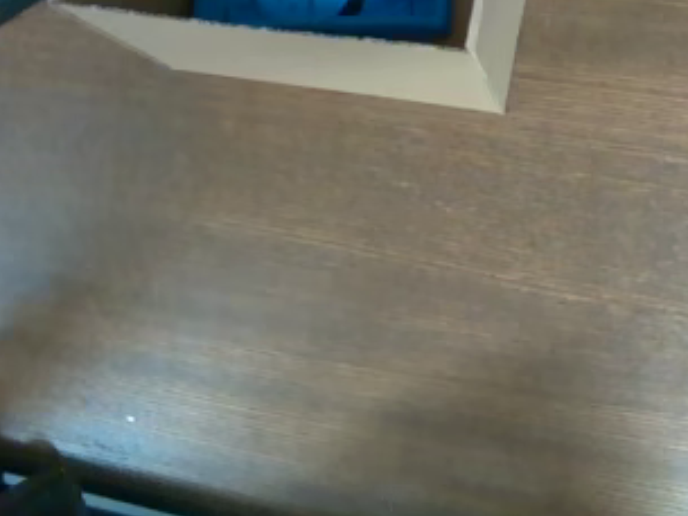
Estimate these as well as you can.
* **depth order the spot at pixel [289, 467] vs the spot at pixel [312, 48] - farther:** spot at pixel [289, 467]
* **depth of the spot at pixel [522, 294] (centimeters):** 36
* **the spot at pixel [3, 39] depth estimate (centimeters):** 47
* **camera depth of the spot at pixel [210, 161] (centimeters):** 42
